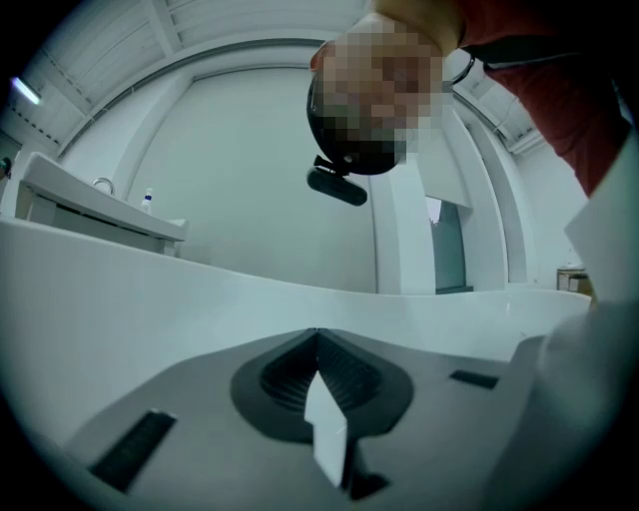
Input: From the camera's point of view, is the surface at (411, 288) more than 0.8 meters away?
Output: no
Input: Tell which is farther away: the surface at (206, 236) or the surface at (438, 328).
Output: the surface at (206, 236)
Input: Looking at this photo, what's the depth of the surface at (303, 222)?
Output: about 0.689 meters
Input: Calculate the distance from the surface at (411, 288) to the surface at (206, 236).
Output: about 0.936 meters
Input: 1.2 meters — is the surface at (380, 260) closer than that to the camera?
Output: yes
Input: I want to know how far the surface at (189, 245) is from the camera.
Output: about 0.583 meters
